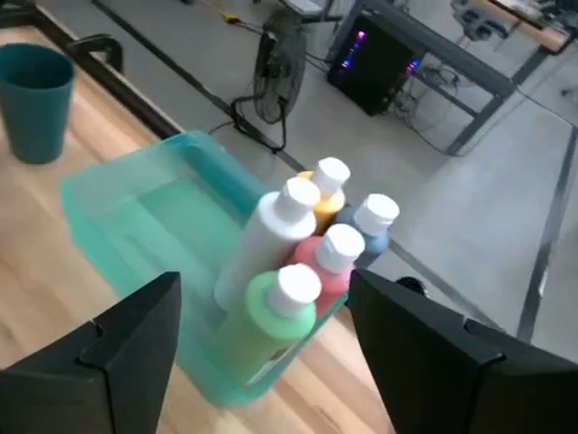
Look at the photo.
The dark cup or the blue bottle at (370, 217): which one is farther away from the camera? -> dark cup
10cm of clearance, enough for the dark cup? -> Yes.
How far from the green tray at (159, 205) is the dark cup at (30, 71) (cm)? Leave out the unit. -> 19.5
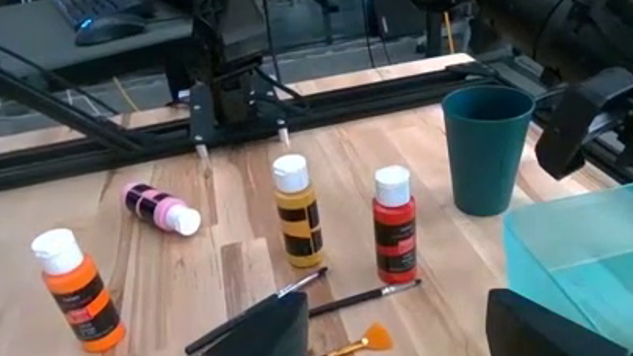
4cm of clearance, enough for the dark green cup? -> No.
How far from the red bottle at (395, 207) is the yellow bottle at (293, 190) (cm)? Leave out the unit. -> 8.6
